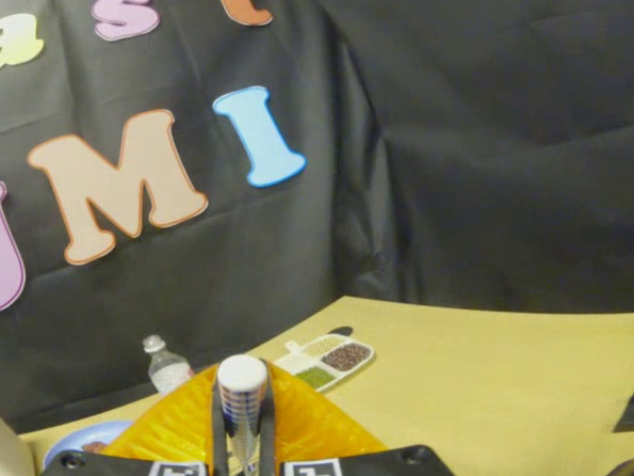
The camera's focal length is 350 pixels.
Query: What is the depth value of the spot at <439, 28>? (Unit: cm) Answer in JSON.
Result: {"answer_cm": 80.1}
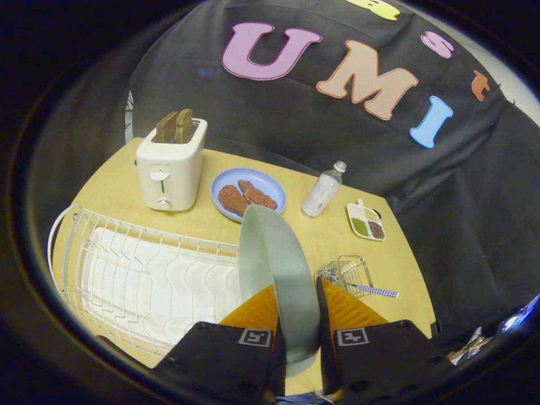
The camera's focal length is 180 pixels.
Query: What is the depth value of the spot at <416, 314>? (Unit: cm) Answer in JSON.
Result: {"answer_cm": 32.7}
